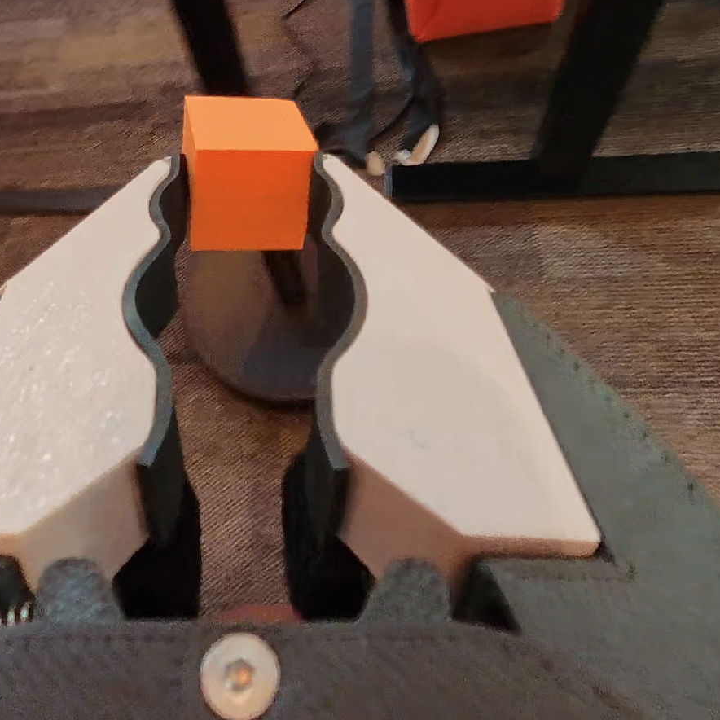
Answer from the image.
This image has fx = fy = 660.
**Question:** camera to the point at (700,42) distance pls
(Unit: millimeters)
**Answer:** In camera coordinates, the point at (700,42) has a depth of 1279 mm.

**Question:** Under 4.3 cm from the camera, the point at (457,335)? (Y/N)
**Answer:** N

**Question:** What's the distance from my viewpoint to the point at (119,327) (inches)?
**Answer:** The camera sees the point at (119,327) at a depth of 3.3 in.

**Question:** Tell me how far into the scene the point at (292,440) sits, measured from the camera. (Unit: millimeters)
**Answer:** The camera is separated from the point at (292,440) by 1076 mm.

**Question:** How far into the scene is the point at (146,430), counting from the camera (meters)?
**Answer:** From where the picture was taken, the point at (146,430) is about 0.073 m away.

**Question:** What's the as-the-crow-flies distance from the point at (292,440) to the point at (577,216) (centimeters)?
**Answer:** From the point at (292,440) to the point at (577,216) it is 61.7 cm.

